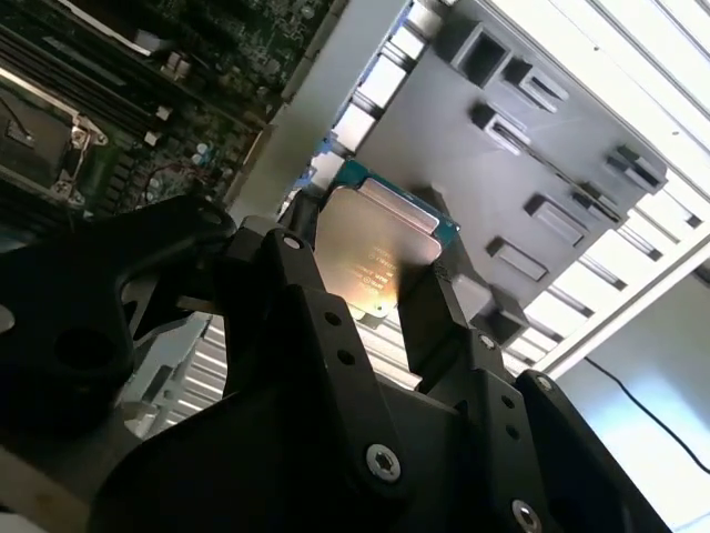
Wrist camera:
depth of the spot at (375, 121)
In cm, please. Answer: approximately 33.2 centimeters
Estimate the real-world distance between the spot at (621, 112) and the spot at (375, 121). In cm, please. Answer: approximately 19.0 centimeters
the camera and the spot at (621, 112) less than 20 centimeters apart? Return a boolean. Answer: false
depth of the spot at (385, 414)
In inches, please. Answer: approximately 2.8 inches
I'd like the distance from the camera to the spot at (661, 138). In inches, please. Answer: approximately 13.6 inches
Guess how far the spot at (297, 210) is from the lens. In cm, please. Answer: approximately 13.6 centimeters
